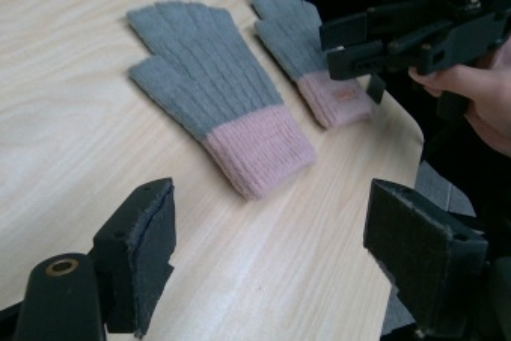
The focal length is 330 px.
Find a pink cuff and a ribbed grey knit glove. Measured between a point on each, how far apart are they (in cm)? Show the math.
Pink cuff: pixel (260, 147), depth ≈ 21.4 cm
Ribbed grey knit glove: pixel (204, 79), depth ≈ 22.5 cm
Offset across the image ≈ 6.1 cm
Depth offset = 22.5 - 21.4 = 1.1 cm
Straight-line distance = sqrt(offset across the image^2 + depth offset^2) = sqrt(6.1^2 + 1.1^2) = 6.2 cm
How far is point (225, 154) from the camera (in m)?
0.201
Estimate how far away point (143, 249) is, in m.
0.074
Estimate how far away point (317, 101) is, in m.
0.280
